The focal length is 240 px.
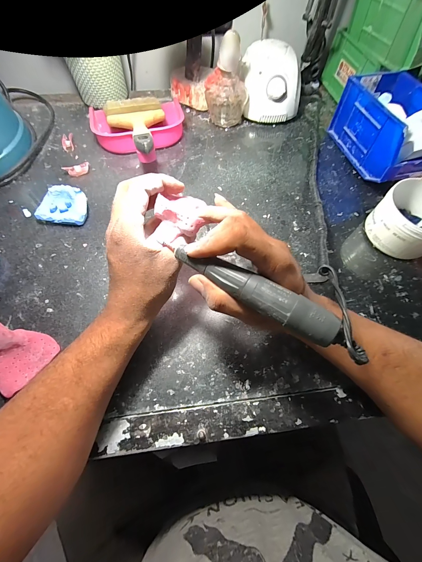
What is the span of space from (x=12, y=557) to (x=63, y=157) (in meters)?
0.482

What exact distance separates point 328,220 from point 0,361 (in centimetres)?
45.1

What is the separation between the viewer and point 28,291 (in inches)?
11.84

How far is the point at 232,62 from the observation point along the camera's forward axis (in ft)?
1.272

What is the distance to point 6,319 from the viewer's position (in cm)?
28.4

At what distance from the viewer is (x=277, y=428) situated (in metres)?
0.246

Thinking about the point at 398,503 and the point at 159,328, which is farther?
the point at 398,503

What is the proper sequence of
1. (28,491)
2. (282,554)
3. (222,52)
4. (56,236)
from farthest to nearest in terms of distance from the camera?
(222,52), (56,236), (282,554), (28,491)

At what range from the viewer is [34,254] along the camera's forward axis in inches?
12.77

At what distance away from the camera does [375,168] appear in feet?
1.214

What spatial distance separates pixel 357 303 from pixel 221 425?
0.220 meters

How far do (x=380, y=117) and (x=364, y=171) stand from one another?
7.2cm

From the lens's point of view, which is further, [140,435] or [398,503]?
[398,503]

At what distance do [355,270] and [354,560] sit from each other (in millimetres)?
294

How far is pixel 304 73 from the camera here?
0.498 meters

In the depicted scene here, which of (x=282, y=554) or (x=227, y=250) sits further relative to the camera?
(x=282, y=554)

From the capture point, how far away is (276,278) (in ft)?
0.637

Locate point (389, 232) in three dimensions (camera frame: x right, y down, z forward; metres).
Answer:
(0.232, -0.062, 0.314)

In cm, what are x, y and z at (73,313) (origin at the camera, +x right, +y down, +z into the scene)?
(-16.5, 4.0, 29.1)

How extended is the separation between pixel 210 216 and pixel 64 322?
8.36 inches

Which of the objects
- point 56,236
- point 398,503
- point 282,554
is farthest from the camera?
point 398,503

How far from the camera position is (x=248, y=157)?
1.390ft

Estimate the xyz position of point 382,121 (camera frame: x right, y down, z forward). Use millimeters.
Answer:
(244, -226, 344)
